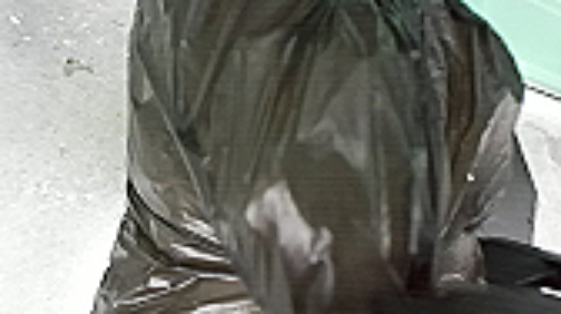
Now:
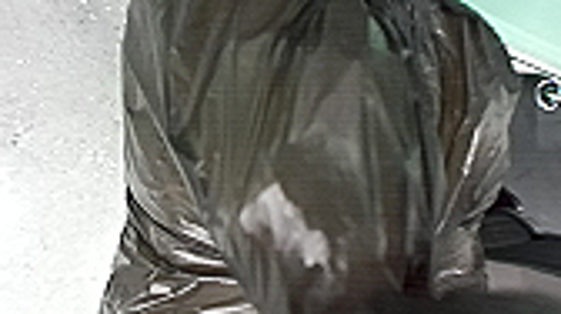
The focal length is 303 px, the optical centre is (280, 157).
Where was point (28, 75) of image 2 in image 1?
out of view
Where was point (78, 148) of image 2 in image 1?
[18, 180]
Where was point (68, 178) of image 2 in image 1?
[9, 214]
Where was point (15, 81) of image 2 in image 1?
out of view
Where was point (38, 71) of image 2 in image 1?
out of view
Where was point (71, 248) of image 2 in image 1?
[17, 290]
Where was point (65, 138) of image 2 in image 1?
[2, 170]
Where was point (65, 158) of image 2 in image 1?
[3, 192]
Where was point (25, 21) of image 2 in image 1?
out of view
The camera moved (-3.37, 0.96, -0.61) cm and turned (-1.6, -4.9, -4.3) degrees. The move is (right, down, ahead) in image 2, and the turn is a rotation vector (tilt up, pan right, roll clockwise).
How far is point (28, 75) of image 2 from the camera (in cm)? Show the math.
Same point in image 1: out of view, so can't triangulate
Depth by eye ~ 61.6 cm
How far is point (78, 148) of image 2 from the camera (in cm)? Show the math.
Same point in image 1: (18, 180)
Lens distortion: small
With the camera's turn undone = (18, 180) rotated by (1.6, 4.9, 4.3) degrees = (60, 153)
Parallax in x = 60 - 78 = -18 px
Pixels from centre = 60 - 280 = -220 px
Depth = (focal length * move right - pixels from centre * move ahead) / parallax = (303 * (-3.37) - (-220) * (-0.61)) / (-18) = (-1021.11 - 134.2) / (-18) = -1155.31 / (-18) = 64.2 cm
